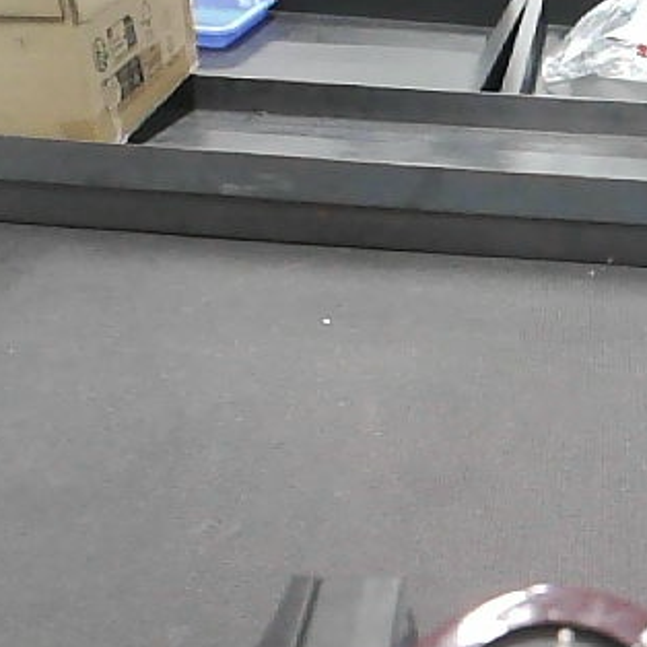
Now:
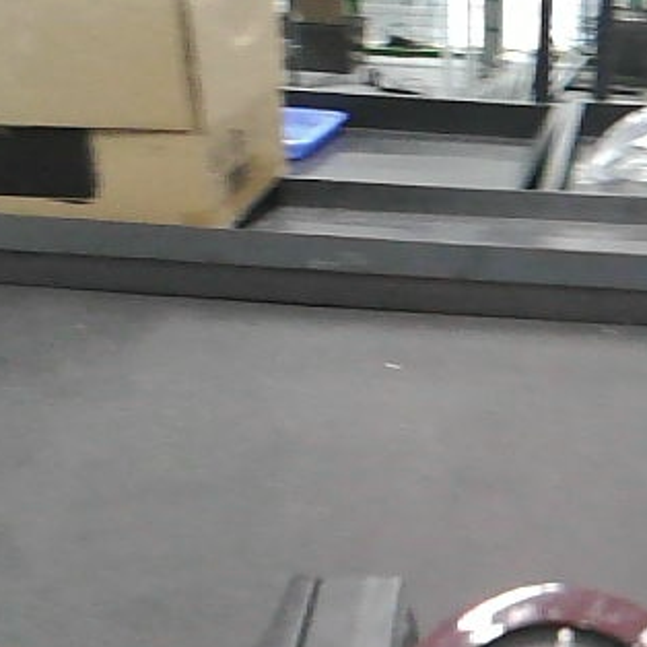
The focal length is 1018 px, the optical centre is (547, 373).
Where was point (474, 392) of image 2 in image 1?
[428, 356]
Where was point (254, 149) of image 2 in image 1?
[154, 40]
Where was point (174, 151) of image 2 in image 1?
[44, 44]
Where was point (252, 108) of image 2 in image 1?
out of view
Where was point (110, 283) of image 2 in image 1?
out of view
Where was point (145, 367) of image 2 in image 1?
[13, 323]
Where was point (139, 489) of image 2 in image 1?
out of view
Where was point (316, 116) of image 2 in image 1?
out of view
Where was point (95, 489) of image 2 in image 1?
out of view
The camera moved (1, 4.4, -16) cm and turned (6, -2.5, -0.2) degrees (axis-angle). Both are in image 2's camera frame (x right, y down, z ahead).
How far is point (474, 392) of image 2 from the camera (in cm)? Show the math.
In image 1: (428, 356)
Lens distortion: small
With the camera's turn undone = (428, 356) rotated by (-6, 2.5, 0.2) degrees = (472, 462)
Parallax in y = 462 - 392 = 70 px
Pixels from centre = 462 - 373 = 89 px
Depth = (focal length * move down - pixels from centre * move ahead) / parallax = (1018 * 4.4 - 89 * (-16)) / 70 = (4479.2 - (-1424)) / 70 = 5903.2 / 70 = 84.3 cm
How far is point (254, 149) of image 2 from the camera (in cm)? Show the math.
In image 1: (154, 40)
Lens distortion: small
With the camera's turn undone = (154, 40) rotated by (-6, 2.5, 0.2) degrees = (215, 157)
Parallax in x = 215 - 254 = -39 px
Pixels from centre = 215 - 547 = -332 px
Depth = (focal length * move right - pixels from centre * move ahead) / parallax = (1018 * 1 - (-332) * (-16)) / (-39) = (1018 - 5312) / (-39) = -4294 / (-39) = 110.1 cm
